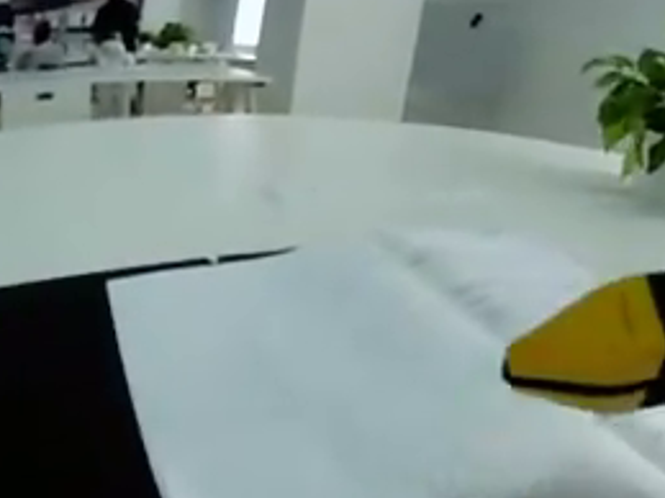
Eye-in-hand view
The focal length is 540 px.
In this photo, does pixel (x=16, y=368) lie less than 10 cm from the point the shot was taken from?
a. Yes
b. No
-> b
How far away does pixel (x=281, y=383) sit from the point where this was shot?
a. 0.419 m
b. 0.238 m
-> b
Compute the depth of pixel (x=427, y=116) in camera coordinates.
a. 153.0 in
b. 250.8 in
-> a
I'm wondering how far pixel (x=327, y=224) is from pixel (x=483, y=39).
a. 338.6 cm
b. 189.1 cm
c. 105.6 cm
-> a
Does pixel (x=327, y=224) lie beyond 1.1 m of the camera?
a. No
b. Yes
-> a
